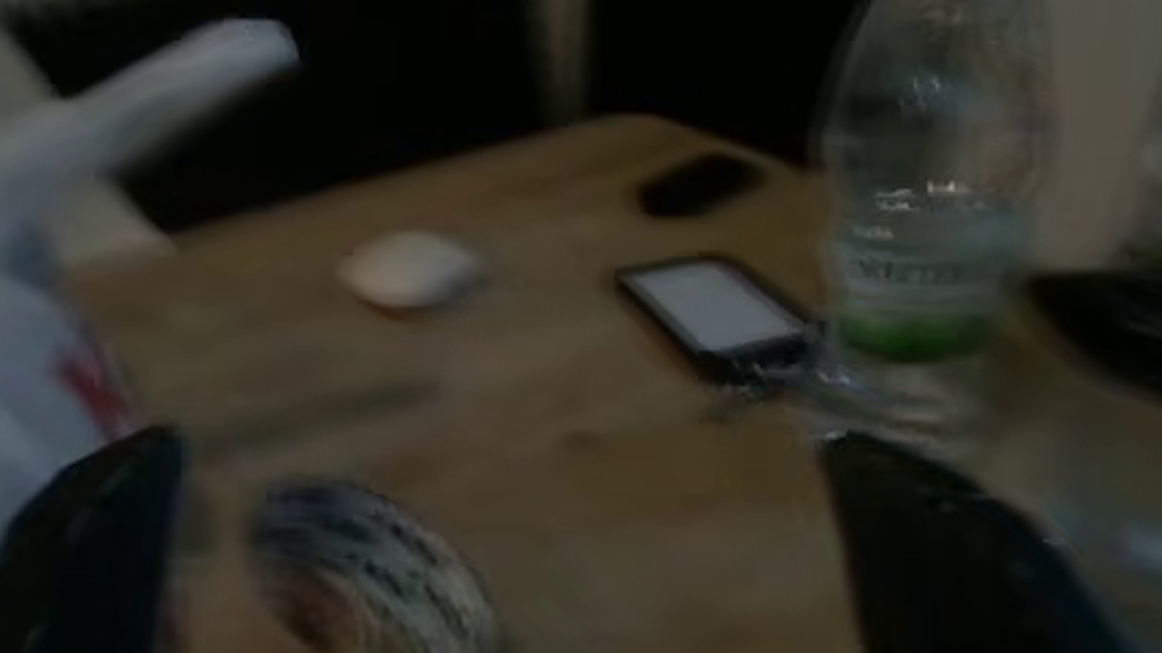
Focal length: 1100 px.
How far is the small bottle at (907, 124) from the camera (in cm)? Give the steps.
Actual span ≈ 6.6 cm
Opposite edges: (828, 109), (1042, 151)
Span in pixels = √((1042 - 828)² + (151 - 109)²) = 218 px
Depth = focal length · actual span / span in pixels = 1100 · 6.6 / 218 = 33.3 cm
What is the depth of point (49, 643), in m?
0.07
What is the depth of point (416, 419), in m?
0.44
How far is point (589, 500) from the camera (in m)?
0.40
